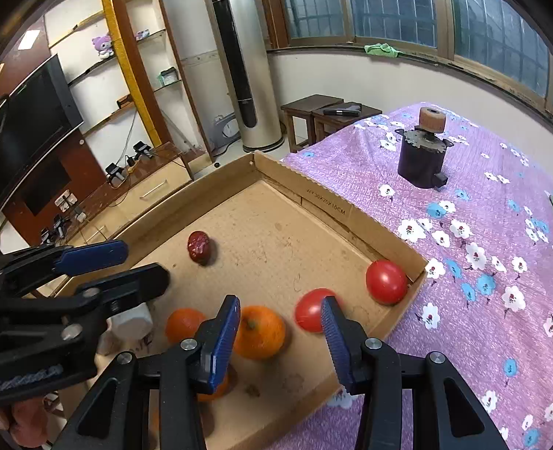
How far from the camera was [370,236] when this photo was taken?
0.159 m

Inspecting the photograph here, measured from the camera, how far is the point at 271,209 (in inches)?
8.88

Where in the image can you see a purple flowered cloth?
[475,284]

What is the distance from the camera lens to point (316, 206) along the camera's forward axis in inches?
8.04

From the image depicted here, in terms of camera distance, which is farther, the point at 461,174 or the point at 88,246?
the point at 461,174

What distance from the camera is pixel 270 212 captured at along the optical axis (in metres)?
0.223

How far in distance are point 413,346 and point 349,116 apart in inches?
48.97

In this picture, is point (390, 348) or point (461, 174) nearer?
point (390, 348)

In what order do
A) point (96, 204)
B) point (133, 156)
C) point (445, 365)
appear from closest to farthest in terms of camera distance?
point (445, 365)
point (96, 204)
point (133, 156)

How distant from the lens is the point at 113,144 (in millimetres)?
1403

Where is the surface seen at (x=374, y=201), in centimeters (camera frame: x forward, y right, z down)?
(21.6, 10.0, -2.5)

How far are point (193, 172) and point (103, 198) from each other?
80.4cm

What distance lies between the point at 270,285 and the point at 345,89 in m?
1.542

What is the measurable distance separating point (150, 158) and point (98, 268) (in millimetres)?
1753

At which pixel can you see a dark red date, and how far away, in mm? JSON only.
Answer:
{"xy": [199, 247], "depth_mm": 182}

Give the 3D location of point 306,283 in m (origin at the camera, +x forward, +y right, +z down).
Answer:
(0.168, 0.023, 0.045)

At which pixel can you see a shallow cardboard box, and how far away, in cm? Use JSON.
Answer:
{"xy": [365, 218], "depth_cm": 15.9}

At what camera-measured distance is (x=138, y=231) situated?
19.5 centimetres

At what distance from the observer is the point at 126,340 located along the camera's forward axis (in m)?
0.146

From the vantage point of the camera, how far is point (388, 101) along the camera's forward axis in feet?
3.570
